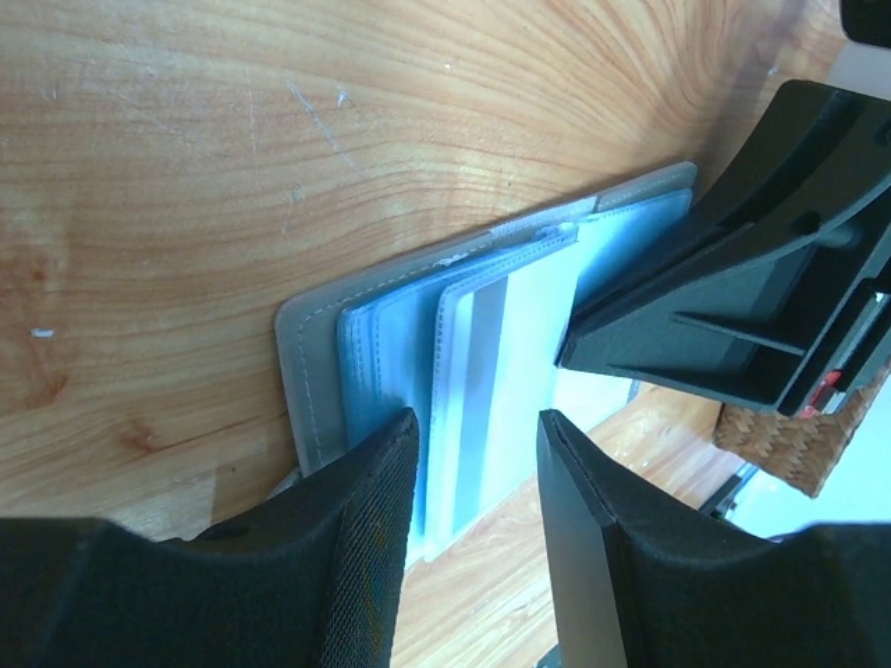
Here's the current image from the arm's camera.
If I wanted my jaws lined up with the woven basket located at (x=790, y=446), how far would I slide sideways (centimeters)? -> right by 21.3 cm
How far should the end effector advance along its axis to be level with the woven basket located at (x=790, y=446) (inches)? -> approximately 5.0 in
